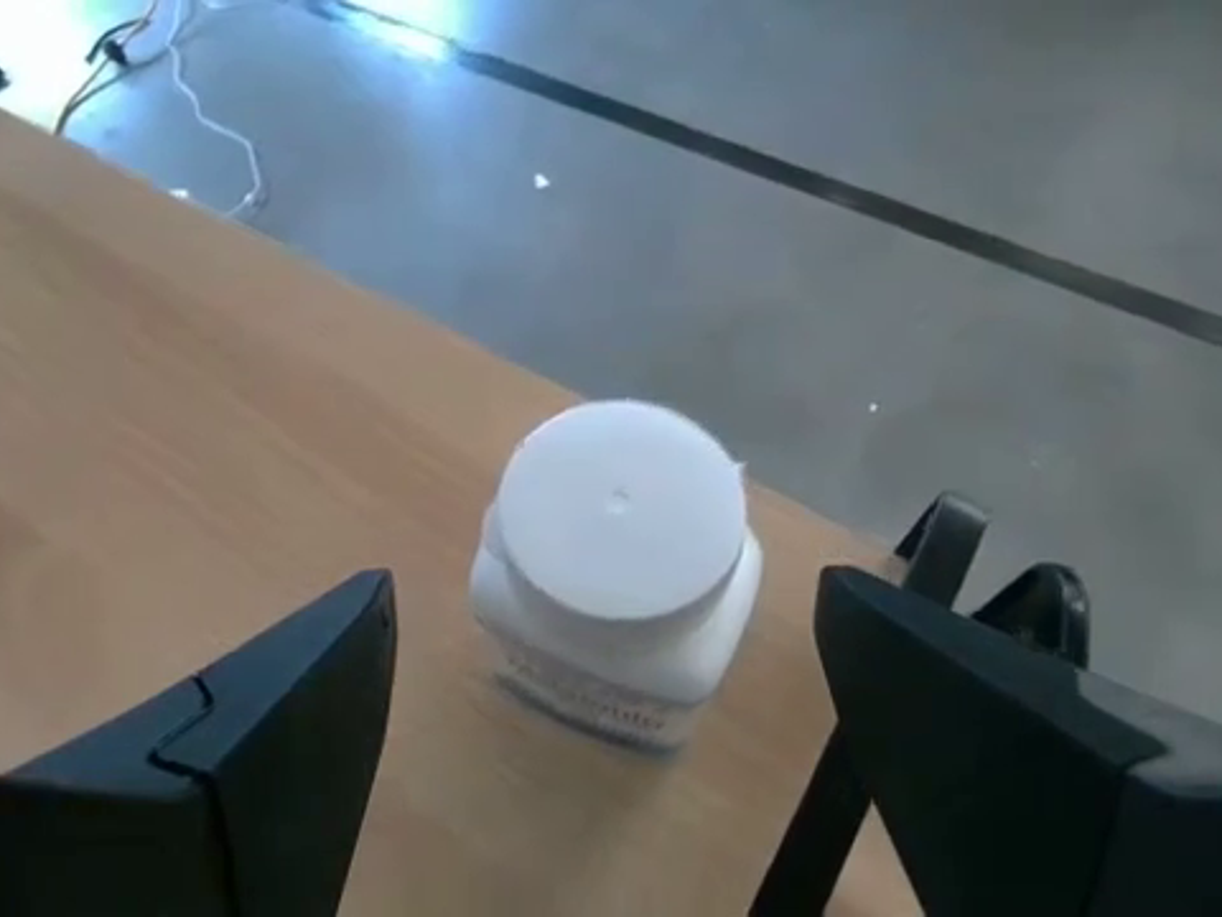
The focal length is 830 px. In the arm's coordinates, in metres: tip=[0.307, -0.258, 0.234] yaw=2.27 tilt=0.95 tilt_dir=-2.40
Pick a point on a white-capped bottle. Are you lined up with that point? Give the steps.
White-capped bottle: at (617, 571)
Going straight down, the gripper lands at: (618, 649)
Offset right in the image ≈ 0.000 m
Offset up in the image ≈ 0.008 m
Image right, in the arm's axes = (cos(yaw), sin(yaw)) = (cos(2.27), sin(2.27)) = (-0.644, 0.765)
Image up, in the arm's axes = (-sin(yaw), cos(yaw)) = (-0.765, -0.644)
Move = offset right × image right + offset up × image up = 0.000 × (-0.644, 0.765) + 0.008 × (-0.765, -0.644) = (-0.006, -0.005) m
New position = tip + move = (0.307, -0.258) + (-0.006, -0.005) = (0.301, -0.263) m
Length of the move = √((-0.006)² + (-0.005)²) = 0.008 m
Lined up (within 0.02 m)? 0.008 < 0.02, so yes
